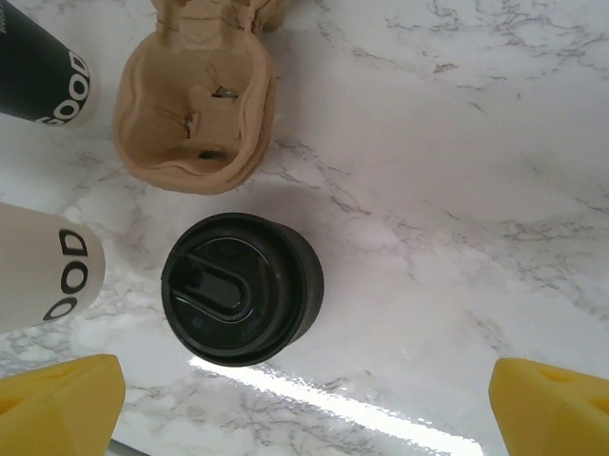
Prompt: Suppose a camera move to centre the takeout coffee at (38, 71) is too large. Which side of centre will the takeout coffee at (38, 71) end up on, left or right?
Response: right

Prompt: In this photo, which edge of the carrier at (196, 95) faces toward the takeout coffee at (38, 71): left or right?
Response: left

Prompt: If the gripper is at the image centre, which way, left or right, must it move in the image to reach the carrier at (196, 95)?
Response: left

